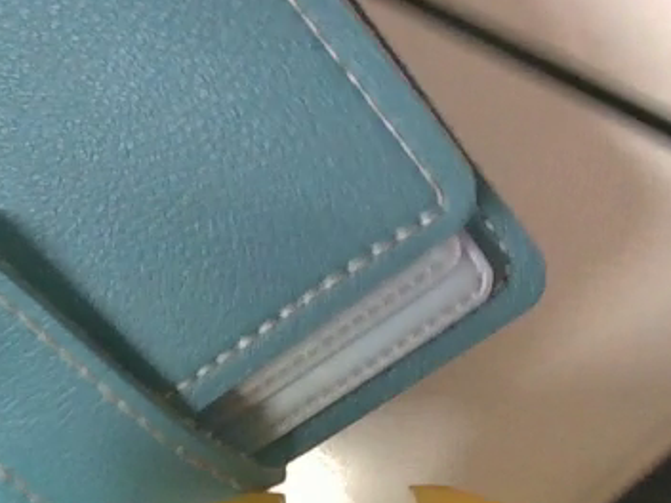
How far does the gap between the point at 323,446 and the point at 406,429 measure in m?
0.014

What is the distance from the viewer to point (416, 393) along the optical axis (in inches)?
4.62

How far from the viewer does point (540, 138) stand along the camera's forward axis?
0.365ft

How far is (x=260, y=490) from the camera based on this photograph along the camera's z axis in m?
0.088

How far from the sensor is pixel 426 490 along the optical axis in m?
0.087

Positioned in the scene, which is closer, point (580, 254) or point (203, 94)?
point (203, 94)

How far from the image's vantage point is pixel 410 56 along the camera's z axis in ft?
0.386

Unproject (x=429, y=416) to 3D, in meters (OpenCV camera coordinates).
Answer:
(0.015, 0.026, 0.117)

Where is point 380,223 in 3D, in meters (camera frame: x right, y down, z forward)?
(0.004, -0.003, 0.073)

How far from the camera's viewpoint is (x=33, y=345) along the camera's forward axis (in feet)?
0.246

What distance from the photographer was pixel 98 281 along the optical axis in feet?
0.243

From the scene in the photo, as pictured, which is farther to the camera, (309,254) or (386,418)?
(386,418)

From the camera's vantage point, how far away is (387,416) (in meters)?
0.119

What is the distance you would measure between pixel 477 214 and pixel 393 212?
11 millimetres

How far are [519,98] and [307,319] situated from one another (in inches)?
2.18

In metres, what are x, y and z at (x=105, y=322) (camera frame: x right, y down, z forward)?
(-0.023, 0.007, 0.076)

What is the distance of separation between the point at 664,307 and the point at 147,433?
0.072 meters

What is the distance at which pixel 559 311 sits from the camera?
0.111 metres

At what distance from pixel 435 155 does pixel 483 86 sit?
49 mm

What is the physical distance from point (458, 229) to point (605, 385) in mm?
50

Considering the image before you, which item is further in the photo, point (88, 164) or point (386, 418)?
point (386, 418)
